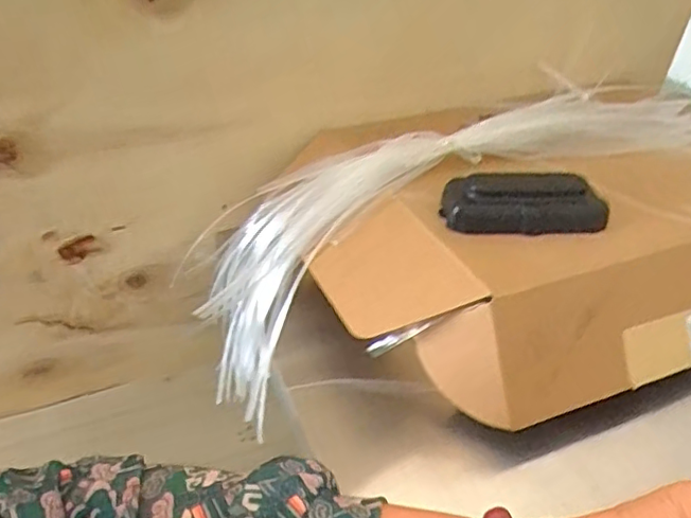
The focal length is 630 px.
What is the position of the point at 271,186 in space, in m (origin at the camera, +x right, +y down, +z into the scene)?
(-0.059, -0.058, 0.499)

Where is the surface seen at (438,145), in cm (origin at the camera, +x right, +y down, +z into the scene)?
(7.1, -8.7, 48.3)

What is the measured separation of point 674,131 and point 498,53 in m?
0.17

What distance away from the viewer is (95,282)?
553 mm

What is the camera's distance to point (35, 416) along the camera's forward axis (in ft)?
2.02

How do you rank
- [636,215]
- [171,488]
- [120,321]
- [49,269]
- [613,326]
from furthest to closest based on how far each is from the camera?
[120,321], [49,269], [636,215], [613,326], [171,488]

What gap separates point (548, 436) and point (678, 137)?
0.944 ft

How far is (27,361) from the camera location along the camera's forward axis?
22.54 inches

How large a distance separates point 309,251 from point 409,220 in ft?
0.25

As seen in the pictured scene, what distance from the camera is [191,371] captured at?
2.221ft

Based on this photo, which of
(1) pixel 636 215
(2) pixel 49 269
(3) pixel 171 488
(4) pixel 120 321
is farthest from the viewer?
(4) pixel 120 321

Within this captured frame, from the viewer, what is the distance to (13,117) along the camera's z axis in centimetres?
42.8

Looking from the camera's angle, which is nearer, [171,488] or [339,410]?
[171,488]

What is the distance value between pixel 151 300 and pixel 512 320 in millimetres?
358

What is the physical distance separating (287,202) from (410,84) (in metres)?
0.17

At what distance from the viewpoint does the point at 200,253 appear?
0.55 meters

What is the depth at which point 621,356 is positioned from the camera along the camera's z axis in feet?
1.32

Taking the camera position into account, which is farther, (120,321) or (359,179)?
(120,321)

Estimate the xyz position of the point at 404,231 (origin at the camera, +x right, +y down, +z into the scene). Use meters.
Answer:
(0.040, -0.019, 0.427)

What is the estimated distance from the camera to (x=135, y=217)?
1.726 ft

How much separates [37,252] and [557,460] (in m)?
0.43

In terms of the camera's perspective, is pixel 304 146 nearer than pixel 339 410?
No

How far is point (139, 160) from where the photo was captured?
0.49 metres
